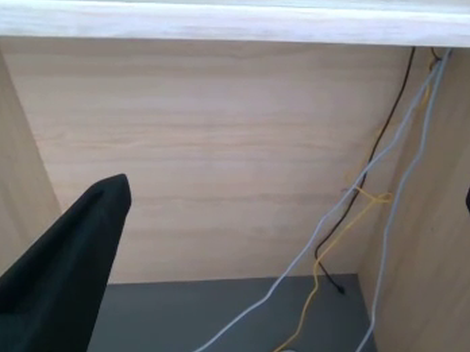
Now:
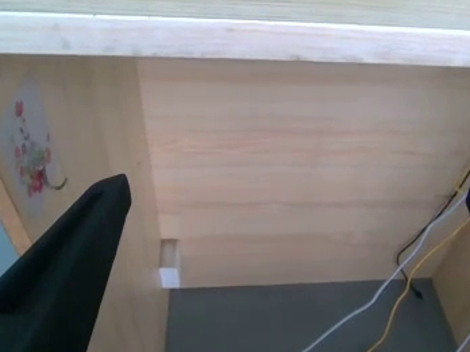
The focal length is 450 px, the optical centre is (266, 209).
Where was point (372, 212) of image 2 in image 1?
[279, 206]
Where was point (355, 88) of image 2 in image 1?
[230, 80]
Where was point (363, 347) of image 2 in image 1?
[278, 341]
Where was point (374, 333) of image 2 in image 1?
[290, 328]
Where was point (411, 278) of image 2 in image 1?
[335, 274]
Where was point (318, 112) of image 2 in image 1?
[197, 105]
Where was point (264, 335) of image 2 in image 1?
[177, 328]
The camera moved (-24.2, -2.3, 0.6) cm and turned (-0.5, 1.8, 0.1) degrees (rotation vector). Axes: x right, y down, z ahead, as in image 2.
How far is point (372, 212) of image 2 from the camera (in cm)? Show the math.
In image 1: (279, 206)
Lens distortion: small
Without the rotation = (279, 206) rotated by (0.5, -1.8, -0.1) degrees = (265, 202)
Shift in x = 265 − 372 = -107 px
Pixels from centre = 265 − 266 = -1 px
Depth = (focal length × move right − pixels from centre × move ahead) ÷ shift = (450 × (-24.2) − (-1) × 0.6) ÷ (-107) = (-10890 − (-0.6)) ÷ (-107) = -10889.4 ÷ (-107) = 101.8 cm
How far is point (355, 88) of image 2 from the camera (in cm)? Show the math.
In image 1: (230, 80)
Lens distortion: small
Without the rotation = (230, 80) rotated by (0.5, -1.8, -0.1) degrees = (215, 75)
Shift in x = 215 − 355 = -140 px
Pixels from centre = 215 − 266 = -51 px
Depth = (focal length × move right − pixels from centre × move ahead) ÷ shift = (450 × (-24.2) − (-51) × 0.6) ÷ (-140) = (-10890 − (-30.6)) ÷ (-140) = -10859.4 ÷ (-140) = 77.6 cm
